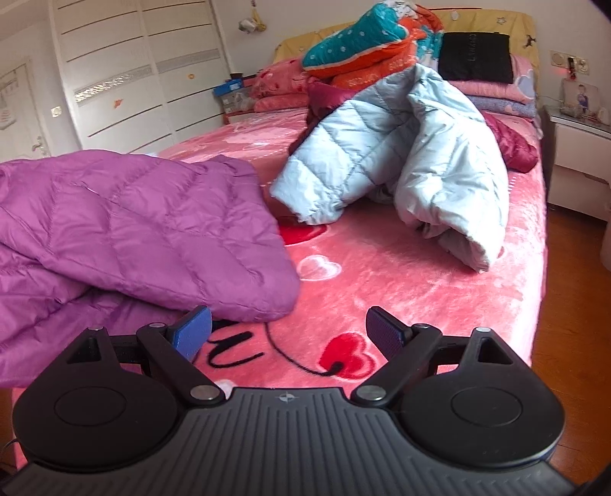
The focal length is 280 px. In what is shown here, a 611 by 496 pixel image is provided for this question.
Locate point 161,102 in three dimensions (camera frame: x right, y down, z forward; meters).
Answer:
(-1.247, -1.319, 2.127)

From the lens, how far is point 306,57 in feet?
4.239

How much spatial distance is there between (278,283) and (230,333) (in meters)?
0.067

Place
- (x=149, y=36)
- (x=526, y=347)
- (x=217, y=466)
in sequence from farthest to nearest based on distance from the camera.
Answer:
(x=149, y=36) → (x=526, y=347) → (x=217, y=466)

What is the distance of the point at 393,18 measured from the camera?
2.724 feet

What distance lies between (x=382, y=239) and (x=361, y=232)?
3.2cm

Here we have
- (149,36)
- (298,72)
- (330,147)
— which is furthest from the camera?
(149,36)

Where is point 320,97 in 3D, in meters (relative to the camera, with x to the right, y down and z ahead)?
(0.031, -0.213, 0.366)

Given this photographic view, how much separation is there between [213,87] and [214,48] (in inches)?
17.88

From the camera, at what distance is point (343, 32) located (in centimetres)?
103.8

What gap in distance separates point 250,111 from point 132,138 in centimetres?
107.2

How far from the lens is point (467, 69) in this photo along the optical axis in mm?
887

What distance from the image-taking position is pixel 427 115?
25.1 centimetres

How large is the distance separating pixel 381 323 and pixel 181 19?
3.092m

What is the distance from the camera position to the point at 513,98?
0.806 metres

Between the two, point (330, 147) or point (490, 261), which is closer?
point (490, 261)

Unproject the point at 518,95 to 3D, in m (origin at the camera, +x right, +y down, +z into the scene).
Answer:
(0.908, -0.630, 0.779)

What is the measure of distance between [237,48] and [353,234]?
2.766 m

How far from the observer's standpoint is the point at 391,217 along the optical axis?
1.207 ft

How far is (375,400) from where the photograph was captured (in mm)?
55

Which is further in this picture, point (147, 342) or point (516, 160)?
point (516, 160)

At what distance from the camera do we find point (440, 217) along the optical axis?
23.5cm

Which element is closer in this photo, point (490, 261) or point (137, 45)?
point (490, 261)
